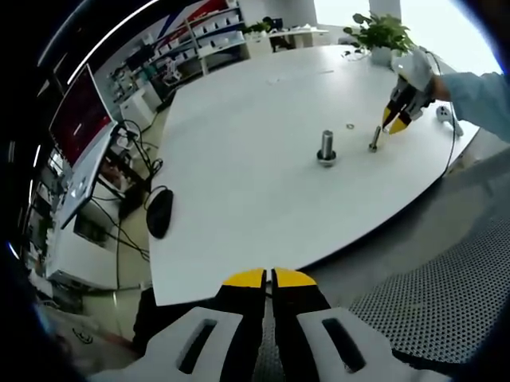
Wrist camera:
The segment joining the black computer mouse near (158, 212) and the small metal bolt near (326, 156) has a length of 34.7 cm.
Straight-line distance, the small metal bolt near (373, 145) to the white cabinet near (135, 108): 352.1 cm.
